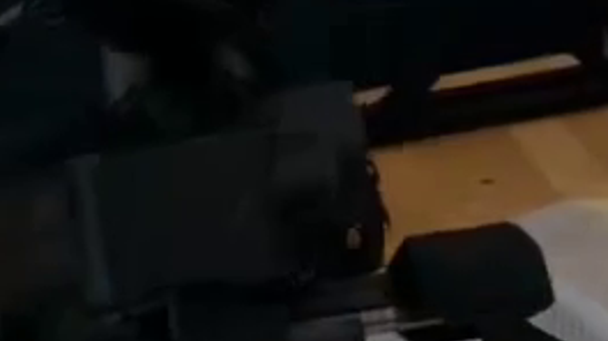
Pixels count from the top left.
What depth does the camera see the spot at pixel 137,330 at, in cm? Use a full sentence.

The spot at pixel 137,330 appears at a camera distance of 20.6 centimeters.

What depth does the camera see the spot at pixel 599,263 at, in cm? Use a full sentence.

The spot at pixel 599,263 appears at a camera distance of 35.2 centimeters.

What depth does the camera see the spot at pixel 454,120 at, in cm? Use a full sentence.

The spot at pixel 454,120 appears at a camera distance of 69.4 centimeters.

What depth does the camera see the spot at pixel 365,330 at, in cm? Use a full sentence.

The spot at pixel 365,330 appears at a camera distance of 21.4 centimeters.

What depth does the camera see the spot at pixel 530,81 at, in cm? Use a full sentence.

The spot at pixel 530,81 appears at a camera distance of 72.1 centimeters.

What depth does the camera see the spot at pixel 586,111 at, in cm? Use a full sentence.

The spot at pixel 586,111 appears at a camera distance of 68.1 centimeters.

